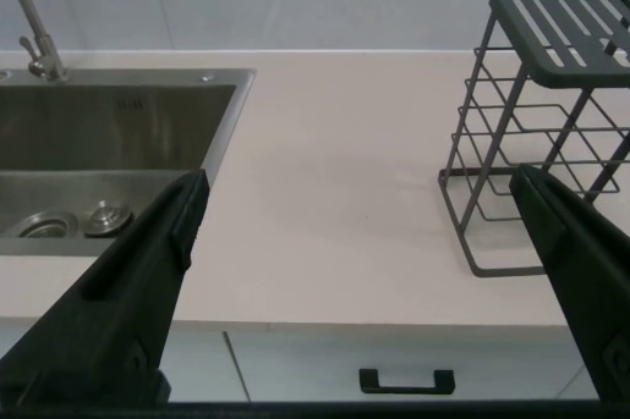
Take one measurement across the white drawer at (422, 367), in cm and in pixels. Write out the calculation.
True size ≈ 34.5 cm
Edge pixels: (240, 367), (578, 367)
Size in pixels = 578 − 240 = 338 px
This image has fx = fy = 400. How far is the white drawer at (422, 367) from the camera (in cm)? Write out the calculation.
Depth = focal length × true size / size in pixels = 400 × 34.5 / 338 = 40.8 cm
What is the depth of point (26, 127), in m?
0.67
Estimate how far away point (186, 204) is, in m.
0.11
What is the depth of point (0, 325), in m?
0.34
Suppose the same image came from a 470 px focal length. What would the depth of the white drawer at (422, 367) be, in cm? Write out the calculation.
Depth = focal length × true size / size in pixels = 470 × 34.5 / 338 = 48.0 cm
